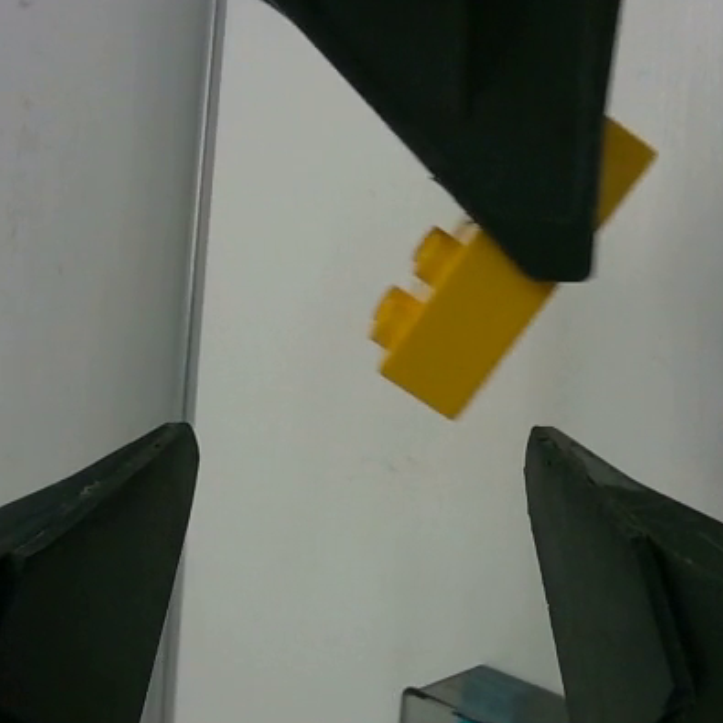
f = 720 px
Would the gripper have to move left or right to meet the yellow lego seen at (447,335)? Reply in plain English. With respect to the fingers, the yellow lego seen at (447,335) is located on the right.
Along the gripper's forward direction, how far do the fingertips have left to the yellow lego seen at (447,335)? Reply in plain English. Ignoring sideways offset, the yellow lego seen at (447,335) is ahead of the fingertips along the approach axis by 0.9 centimeters.
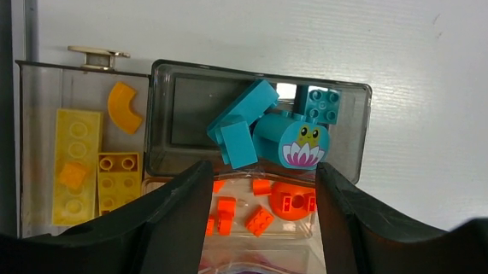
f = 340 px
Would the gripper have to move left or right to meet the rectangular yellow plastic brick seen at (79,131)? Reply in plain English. With respect to the fingers, the rectangular yellow plastic brick seen at (79,131) is located on the left.
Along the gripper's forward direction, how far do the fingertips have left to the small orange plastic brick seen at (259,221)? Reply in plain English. Ignoring sideways offset, the small orange plastic brick seen at (259,221) is ahead of the fingertips along the approach axis by 4.7 centimeters.
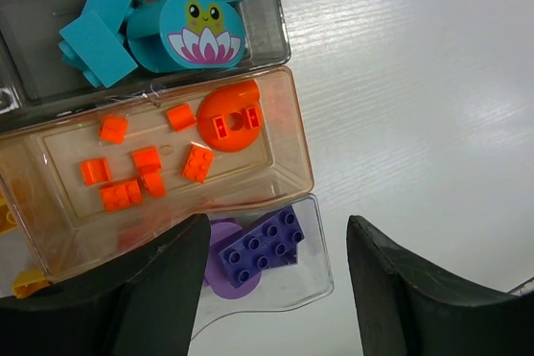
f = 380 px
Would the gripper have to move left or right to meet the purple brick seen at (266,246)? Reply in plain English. With respect to the fingers, the purple brick seen at (266,246) is located on the left.
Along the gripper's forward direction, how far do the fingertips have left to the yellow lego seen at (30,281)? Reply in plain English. Ignoring sideways offset, the yellow lego seen at (30,281) is ahead of the fingertips along the approach axis by 1.5 centimeters.
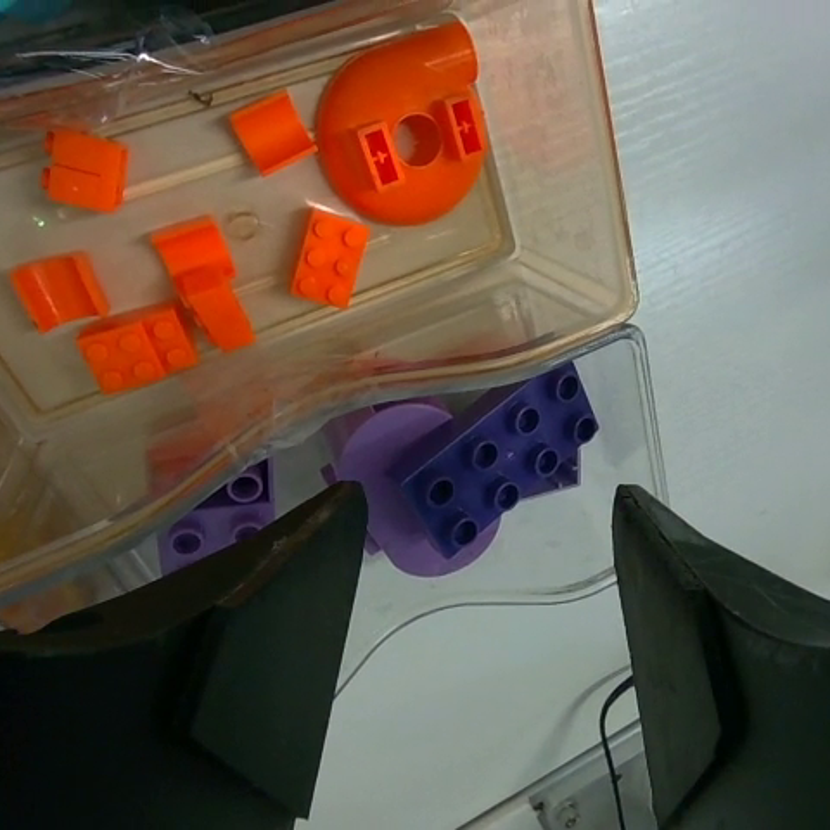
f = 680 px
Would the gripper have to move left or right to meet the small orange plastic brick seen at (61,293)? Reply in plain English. With respect to the fingers, the small orange plastic brick seen at (61,293) is located on the left.
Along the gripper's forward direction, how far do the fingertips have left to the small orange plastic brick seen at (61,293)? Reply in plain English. Ignoring sideways offset, the small orange plastic brick seen at (61,293) is ahead of the fingertips along the approach axis by 4.8 centimeters.
